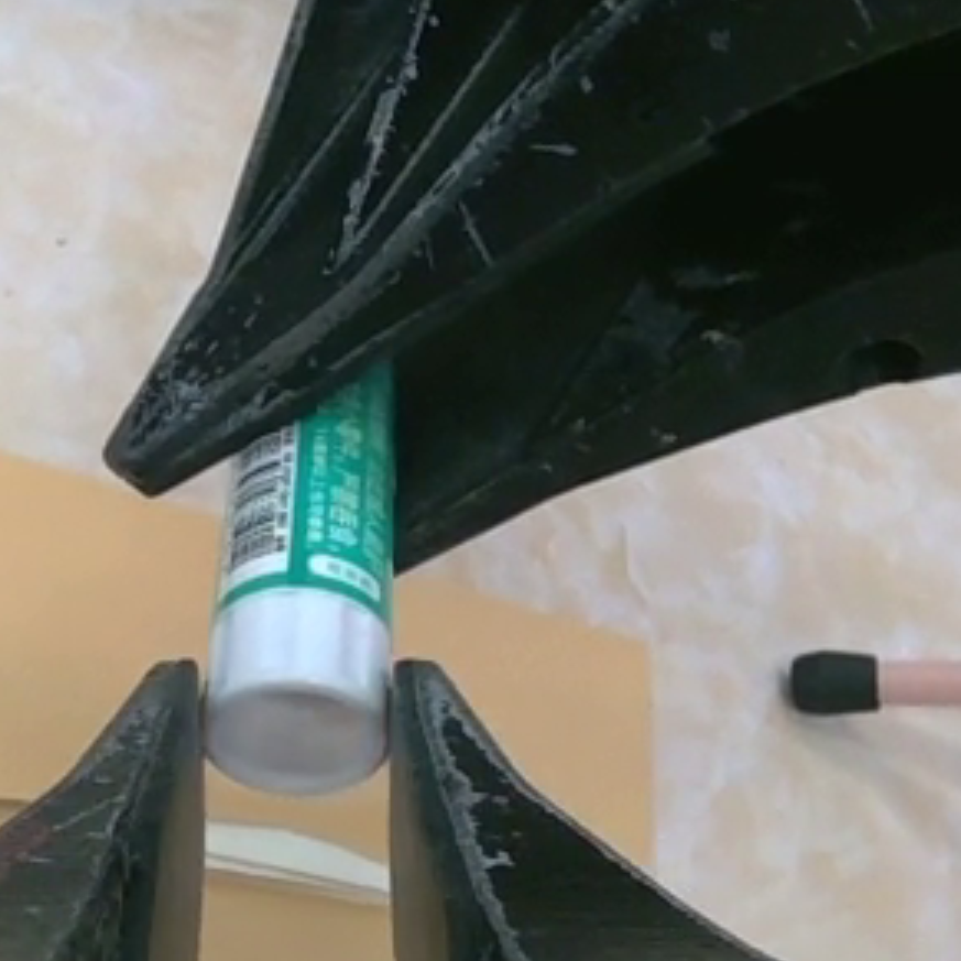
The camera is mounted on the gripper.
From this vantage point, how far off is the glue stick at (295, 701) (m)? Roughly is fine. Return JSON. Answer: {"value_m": 0.14}
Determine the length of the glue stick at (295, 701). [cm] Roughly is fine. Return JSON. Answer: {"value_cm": 4}
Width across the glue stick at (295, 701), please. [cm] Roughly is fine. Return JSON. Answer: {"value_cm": 2}
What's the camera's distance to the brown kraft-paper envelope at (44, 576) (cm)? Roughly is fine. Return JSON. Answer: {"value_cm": 36}
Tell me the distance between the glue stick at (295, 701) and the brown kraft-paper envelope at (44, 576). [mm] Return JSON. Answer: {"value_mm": 231}
